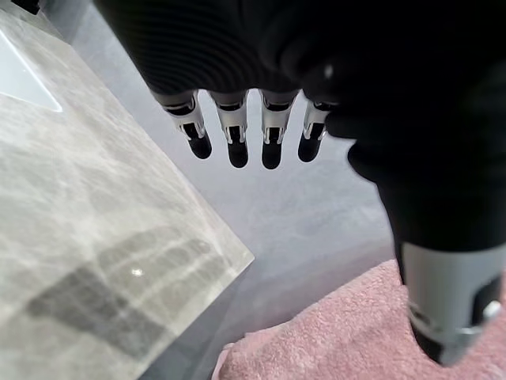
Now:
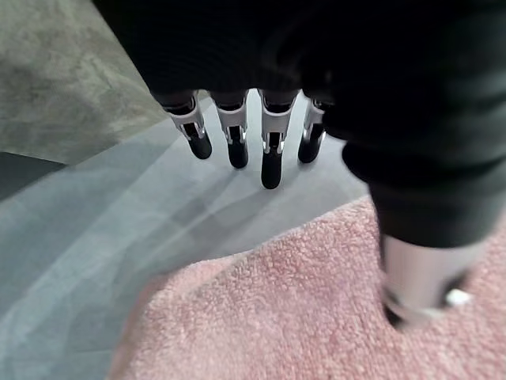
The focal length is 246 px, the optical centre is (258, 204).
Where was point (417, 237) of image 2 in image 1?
on the gripper
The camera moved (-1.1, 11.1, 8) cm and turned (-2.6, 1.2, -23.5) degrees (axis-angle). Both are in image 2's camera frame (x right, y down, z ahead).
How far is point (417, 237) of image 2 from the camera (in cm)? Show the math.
In image 1: it moves with the camera, so can't triangulate
Depth ≈ 7.8 cm
